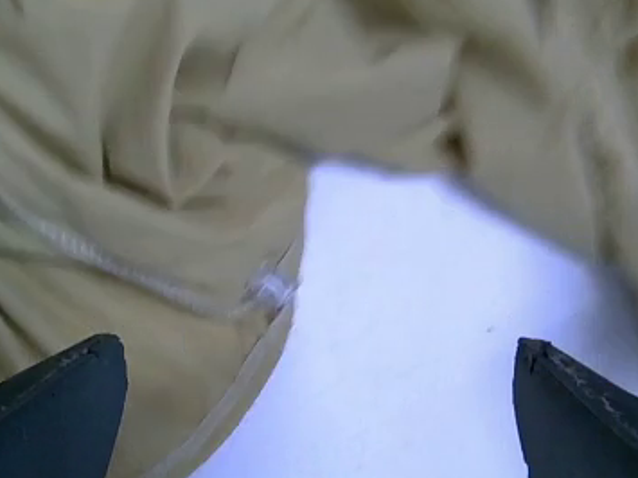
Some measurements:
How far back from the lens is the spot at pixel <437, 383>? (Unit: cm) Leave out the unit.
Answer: 35
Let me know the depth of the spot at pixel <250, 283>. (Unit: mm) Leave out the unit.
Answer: 283
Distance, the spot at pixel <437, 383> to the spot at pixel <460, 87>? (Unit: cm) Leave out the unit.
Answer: 15
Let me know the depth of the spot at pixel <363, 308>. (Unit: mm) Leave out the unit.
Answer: 327
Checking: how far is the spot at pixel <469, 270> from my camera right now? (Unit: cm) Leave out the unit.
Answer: 36
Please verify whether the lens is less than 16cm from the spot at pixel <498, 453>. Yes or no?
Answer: no
